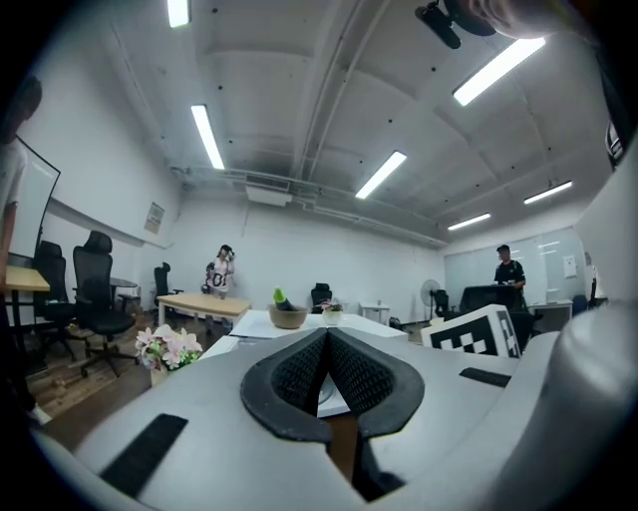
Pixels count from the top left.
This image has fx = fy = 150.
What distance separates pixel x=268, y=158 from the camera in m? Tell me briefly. Maybe 2.9 m.
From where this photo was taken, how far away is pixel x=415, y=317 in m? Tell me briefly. Looks like 4.5 m.
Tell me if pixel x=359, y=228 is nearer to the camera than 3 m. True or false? false
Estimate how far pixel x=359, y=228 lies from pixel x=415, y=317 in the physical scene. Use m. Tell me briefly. They're about 3.6 m apart.
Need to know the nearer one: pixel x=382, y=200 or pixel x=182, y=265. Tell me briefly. Pixel x=182, y=265 is nearer the lens.
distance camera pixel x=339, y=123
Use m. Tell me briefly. Around 2.1 m.
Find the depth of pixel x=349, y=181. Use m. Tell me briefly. Roughly 3.6 m.
